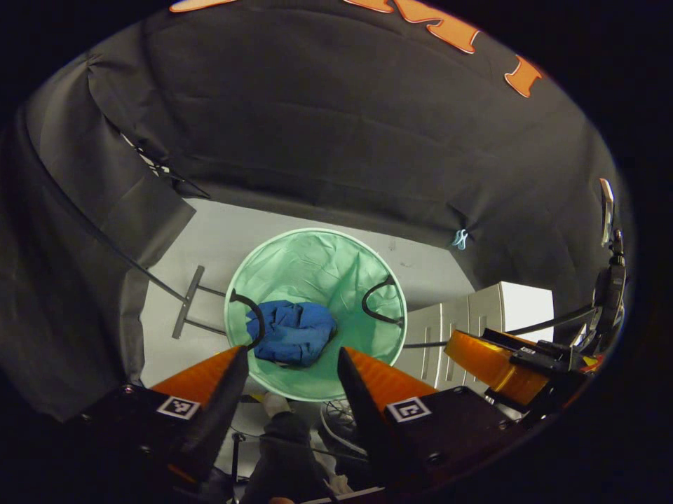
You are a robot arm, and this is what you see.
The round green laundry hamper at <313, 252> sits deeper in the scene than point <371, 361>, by 435 millimetres.
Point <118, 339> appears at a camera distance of 474 millimetres.
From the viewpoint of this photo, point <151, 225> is 677 millimetres away.
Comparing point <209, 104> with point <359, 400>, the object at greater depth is point <209, 104>.
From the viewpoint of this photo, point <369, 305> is 515 millimetres away.
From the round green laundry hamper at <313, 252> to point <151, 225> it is 705 millimetres.
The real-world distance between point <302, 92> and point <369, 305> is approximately 639 millimetres.
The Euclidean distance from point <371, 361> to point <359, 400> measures 37 millimetres.
